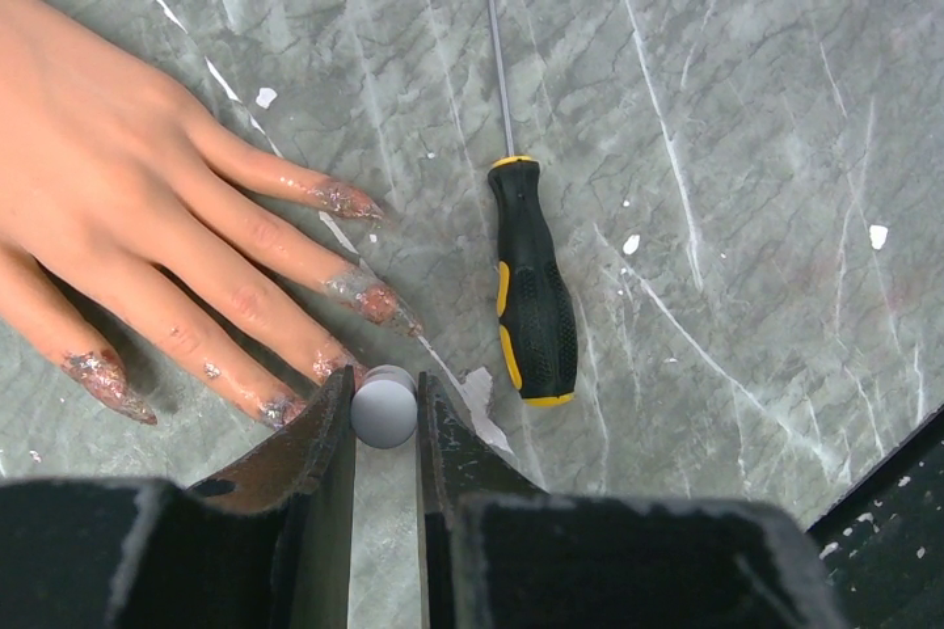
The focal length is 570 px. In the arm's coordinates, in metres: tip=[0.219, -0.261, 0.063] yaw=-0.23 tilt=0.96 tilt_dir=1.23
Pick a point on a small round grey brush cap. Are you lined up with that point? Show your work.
Small round grey brush cap: at (383, 413)
Spot straight below the gripper: (392, 384)
Gap right in the picture ≈ -0.004 m
Gap up in the picture ≈ -0.005 m
Picture right, in the arm's axes = (cos(yaw), sin(yaw)) = (cos(-0.23), sin(-0.23)) = (0.974, -0.228)
Picture up, in the arm's axes = (-sin(yaw), cos(yaw)) = (0.228, 0.974)
Move = gap right * picture right + gap up * picture up = -0.004 * (0.974, -0.228) + (-0.005) * (0.228, 0.974) = (-0.005, -0.004) m
Goal = tip + move = (0.219, -0.261) + (-0.005, -0.004) = (0.214, -0.265) m
Distance to move = sqrt((-0.005)^2 + (-0.004)^2) = 0.006 m
Lined up (within 0.02 m)? 0.006 < 0.02, so yes
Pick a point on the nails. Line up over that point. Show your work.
Nails: at (379, 302)
Spot straight below the gripper: (392, 384)
Gap right in the picture ≈ -0.001 m
Gap up in the picture ≈ 0.025 m
Picture right, in the arm's axes = (cos(yaw), sin(yaw)) = (cos(-0.23), sin(-0.23)) = (0.974, -0.228)
Picture up, in the arm's axes = (-sin(yaw), cos(yaw)) = (0.228, 0.974)
Move = gap right * picture right + gap up * picture up = -0.001 * (0.974, -0.228) + 0.025 * (0.228, 0.974) = (0.005, 0.025) m
Goal = tip + move = (0.219, -0.261) + (0.005, 0.025) = (0.224, -0.236) m
Distance to move = sqrt(0.005^2 + 0.025^2) = 0.025 m
Lined up before the move (within 0.02 m)? 0.025 >= 0.02, so no
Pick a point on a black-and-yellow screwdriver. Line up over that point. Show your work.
Black-and-yellow screwdriver: at (532, 302)
Spot straight below the gripper: (392, 384)
Gap right in the picture ≈ 0.048 m
Gap up in the picture ≈ 0.026 m
Picture right, in the arm's axes = (cos(yaw), sin(yaw)) = (cos(-0.23), sin(-0.23)) = (0.974, -0.228)
Picture up, in the arm's axes = (-sin(yaw), cos(yaw)) = (0.228, 0.974)
Move = gap right * picture right + gap up * picture up = 0.048 * (0.974, -0.228) + 0.026 * (0.228, 0.974) = (0.053, 0.014) m
Goal = tip + move = (0.219, -0.261) + (0.053, 0.014) = (0.272, -0.247) m
Distance to move = sqrt(0.053^2 + 0.014^2) = 0.055 m
Lined up before the move (within 0.02 m)? 0.055 >= 0.02, so no
